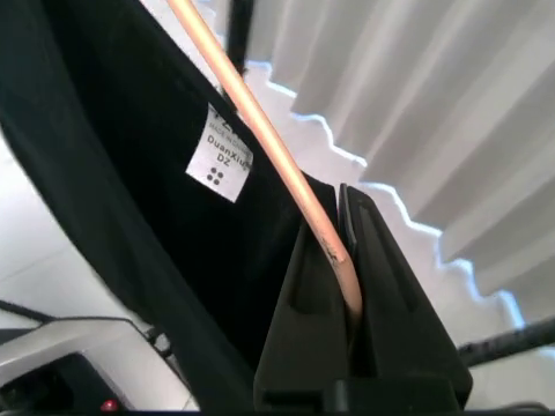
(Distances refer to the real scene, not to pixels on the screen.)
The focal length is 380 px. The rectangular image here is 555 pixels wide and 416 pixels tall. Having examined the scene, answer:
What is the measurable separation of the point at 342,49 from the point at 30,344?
119.1 cm

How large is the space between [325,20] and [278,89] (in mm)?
391

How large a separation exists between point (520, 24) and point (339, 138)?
721 millimetres

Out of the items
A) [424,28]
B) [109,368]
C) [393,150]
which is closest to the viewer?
[109,368]

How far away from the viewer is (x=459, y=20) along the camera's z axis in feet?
3.01

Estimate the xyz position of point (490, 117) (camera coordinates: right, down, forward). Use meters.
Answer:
(0.574, -0.246, 0.959)

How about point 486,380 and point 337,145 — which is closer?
point 486,380

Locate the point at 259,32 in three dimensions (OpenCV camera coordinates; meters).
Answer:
(-0.073, -0.710, 1.508)

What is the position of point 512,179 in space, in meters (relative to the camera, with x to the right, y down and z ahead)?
(0.665, -0.081, 1.002)

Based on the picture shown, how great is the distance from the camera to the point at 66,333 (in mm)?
762

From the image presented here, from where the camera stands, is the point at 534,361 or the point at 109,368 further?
the point at 534,361

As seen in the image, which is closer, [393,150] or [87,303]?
[87,303]

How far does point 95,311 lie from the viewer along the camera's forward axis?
1.01 meters

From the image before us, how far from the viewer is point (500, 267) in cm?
112.6

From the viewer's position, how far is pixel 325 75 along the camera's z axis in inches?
54.01

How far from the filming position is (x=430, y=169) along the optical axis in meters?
1.19

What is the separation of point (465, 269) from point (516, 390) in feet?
1.30

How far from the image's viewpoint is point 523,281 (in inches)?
42.71

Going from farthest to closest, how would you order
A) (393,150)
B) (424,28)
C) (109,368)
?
(393,150)
(424,28)
(109,368)

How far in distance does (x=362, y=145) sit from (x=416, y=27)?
47.2 cm

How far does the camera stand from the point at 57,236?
3.578 ft

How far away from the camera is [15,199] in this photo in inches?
44.18

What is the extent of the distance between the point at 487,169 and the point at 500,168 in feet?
0.11
